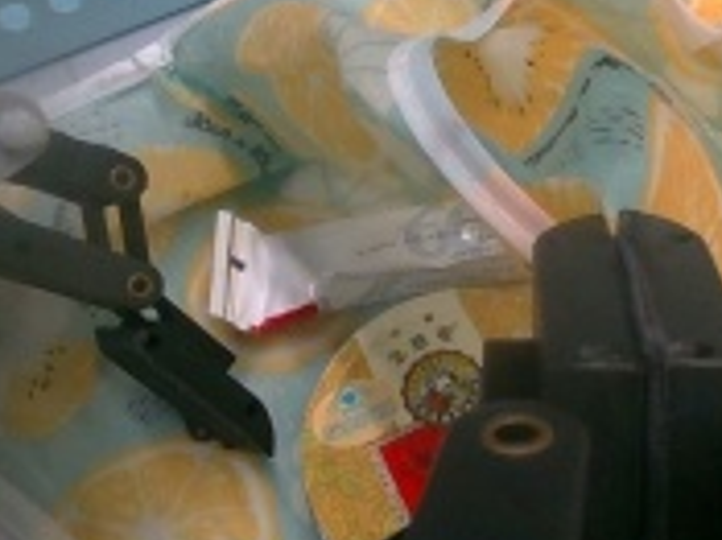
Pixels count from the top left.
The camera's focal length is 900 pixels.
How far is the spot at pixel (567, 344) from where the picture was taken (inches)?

3.3 in

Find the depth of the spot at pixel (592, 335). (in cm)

8.4 cm

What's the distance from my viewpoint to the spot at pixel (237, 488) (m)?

0.217 m

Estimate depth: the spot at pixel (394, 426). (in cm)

19.3 cm

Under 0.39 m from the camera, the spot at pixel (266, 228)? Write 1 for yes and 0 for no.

1

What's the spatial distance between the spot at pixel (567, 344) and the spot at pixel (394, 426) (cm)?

11.3 cm

